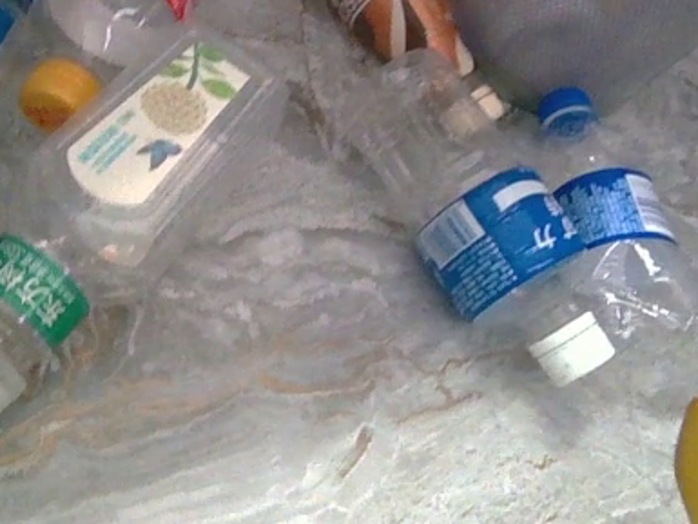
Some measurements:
> Which way must the camera pan, right or left, for the yellow cap located at (58, 89) to leave the frame without ever passing the middle?
right
> A scanner reads this picture one horizontal line at a time, beginning with the bottom line. Which of the yellow cap located at (58, 89) or the green-labelled bottle located at (0, 301) does it reach first?
the green-labelled bottle
> Suppose the photo is turned upside down. Does the green-labelled bottle located at (0, 301) end up nearer the bottom than the yellow cap located at (58, 89)?
no
